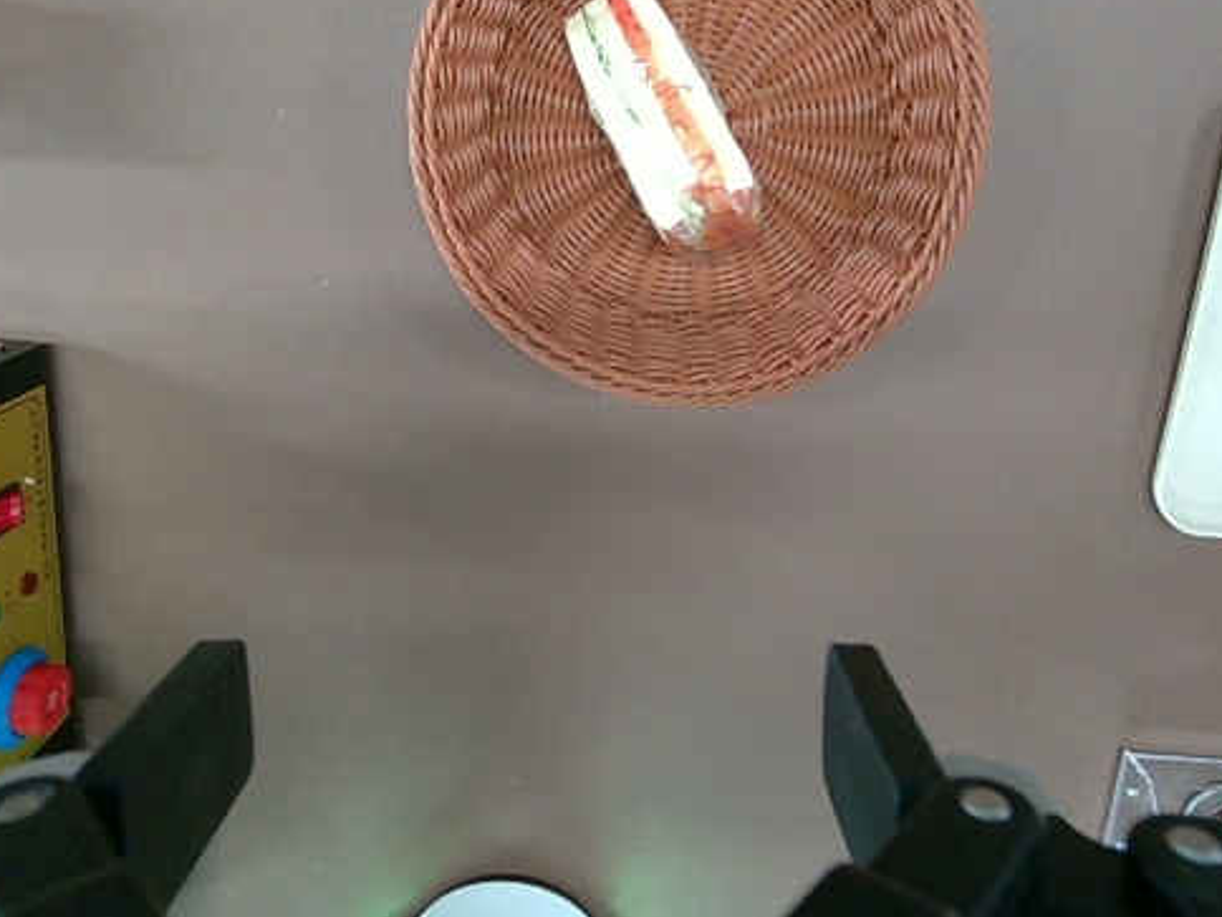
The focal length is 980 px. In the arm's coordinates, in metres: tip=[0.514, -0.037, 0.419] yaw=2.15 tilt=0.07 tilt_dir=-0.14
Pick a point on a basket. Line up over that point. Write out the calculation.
Basket: at (877, 231)
Spot straight below the gripper: (627, 279)
Error right in the picture ≈ 0.136 m
Error up in the picture ≈ 0.028 m
Picture right, in the arm's axes = (cos(yaw), sin(yaw)) = (cos(2.15), sin(2.15)) = (-0.547, 0.837)
Picture up, in the arm's axes = (-sin(yaw), cos(yaw)) = (-0.837, -0.547)
Move = error right × picture right + error up × picture up = 0.136 × (-0.547, 0.837) + 0.028 × (-0.837, -0.547) = (-0.098, 0.099) m
Target = tip + move = (0.514, -0.037) + (-0.098, 0.099) = (0.416, 0.062) m
Length of the move = √((-0.098)² + 0.099²) = 0.139 m
Lined up already (within 0.02 m)? 0.139 ≥ 0.02, so no
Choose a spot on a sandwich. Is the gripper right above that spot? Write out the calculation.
Sandwich: at (662, 117)
Spot straight below the gripper: (627, 279)
Error right in the picture ≈ 0.020 m
Error up in the picture ≈ 0.089 m
Picture right, in the arm's axes = (cos(yaw), sin(yaw)) = (cos(2.15), sin(2.15)) = (-0.547, 0.837)
Picture up, in the arm's axes = (-sin(yaw), cos(yaw)) = (-0.837, -0.547)
Move = error right × picture right + error up × picture up = 0.020 × (-0.547, 0.837) + 0.089 × (-0.837, -0.547) = (-0.085, -0.032) m
Target = tip + move = (0.514, -0.037) + (-0.085, -0.032) = (0.429, -0.069) m
Length of the move = √((-0.085)² + (-0.032)²) = 0.091 m
Lined up (within 0.02 m)? 0.091 ≥ 0.02, so no
